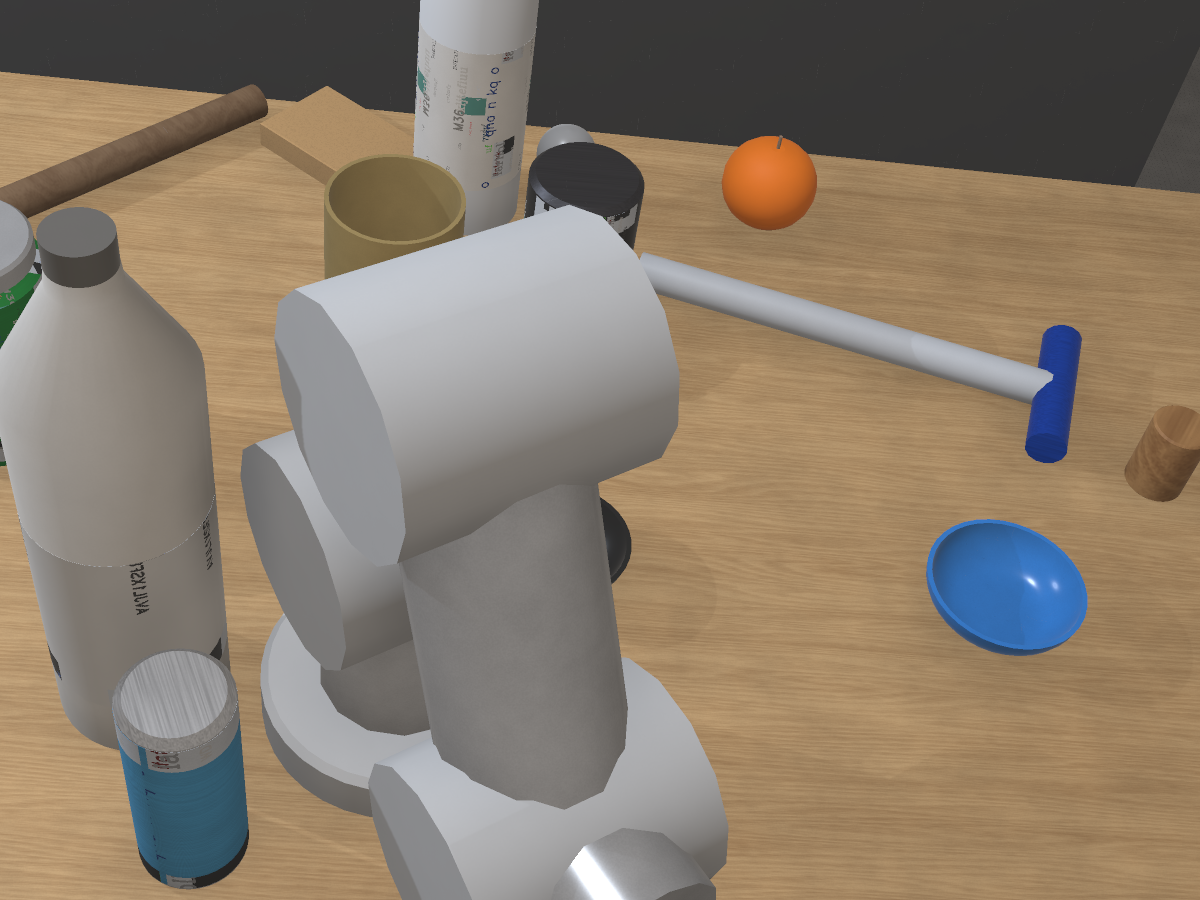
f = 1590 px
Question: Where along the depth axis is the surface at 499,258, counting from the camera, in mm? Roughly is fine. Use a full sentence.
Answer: In this image, the depth of the surface at 499,258 is roughly 592mm.

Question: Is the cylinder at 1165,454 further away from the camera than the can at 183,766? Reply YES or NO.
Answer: YES

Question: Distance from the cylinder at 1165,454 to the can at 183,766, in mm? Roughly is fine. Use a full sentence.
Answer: distance from the can at 183,766 to the cylinder at 1165,454 is roughly 634mm

